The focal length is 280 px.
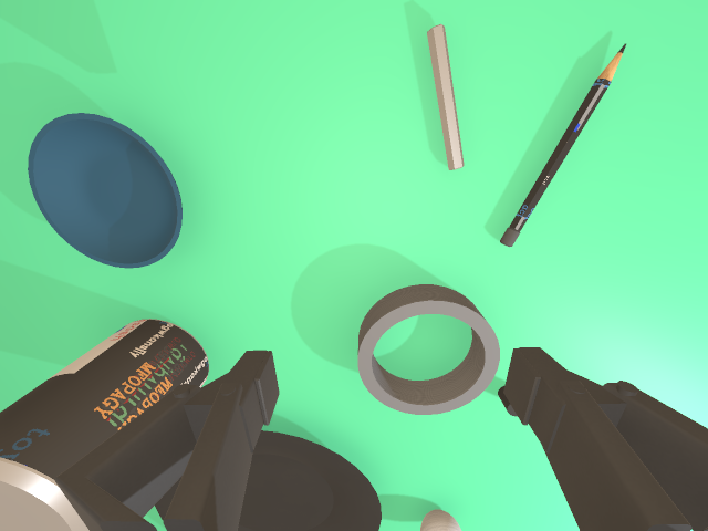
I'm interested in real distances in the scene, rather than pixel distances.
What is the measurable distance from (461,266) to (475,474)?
0.213 metres

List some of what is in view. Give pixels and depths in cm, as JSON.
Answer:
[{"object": "pencil", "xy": [562, 149], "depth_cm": 15.3}, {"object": "bowl", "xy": [105, 190], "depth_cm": 17.3}, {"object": "plate", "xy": [301, 489], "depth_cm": 27.0}, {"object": "can", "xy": [86, 416], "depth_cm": 13.6}]

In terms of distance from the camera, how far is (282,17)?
142 mm

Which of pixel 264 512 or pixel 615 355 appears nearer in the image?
pixel 615 355

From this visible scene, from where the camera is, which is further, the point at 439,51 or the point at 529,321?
the point at 529,321

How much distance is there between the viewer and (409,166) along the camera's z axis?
6.53 inches

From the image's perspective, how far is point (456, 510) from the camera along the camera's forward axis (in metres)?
0.280

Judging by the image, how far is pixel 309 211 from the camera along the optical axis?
17.7cm

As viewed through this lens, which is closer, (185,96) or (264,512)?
(185,96)

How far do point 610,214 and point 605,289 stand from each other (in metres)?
0.053

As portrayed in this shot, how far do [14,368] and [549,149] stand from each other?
43.4 cm

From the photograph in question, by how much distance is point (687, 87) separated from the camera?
147mm

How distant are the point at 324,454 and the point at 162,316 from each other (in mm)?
173

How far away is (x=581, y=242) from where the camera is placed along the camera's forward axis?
0.179m

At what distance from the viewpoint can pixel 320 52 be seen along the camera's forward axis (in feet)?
0.483

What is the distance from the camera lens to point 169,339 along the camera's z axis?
0.639 ft

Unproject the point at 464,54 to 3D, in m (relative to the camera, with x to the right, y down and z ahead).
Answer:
(0.058, -0.111, 0.145)

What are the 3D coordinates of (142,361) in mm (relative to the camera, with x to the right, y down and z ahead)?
(-132, 60, 172)
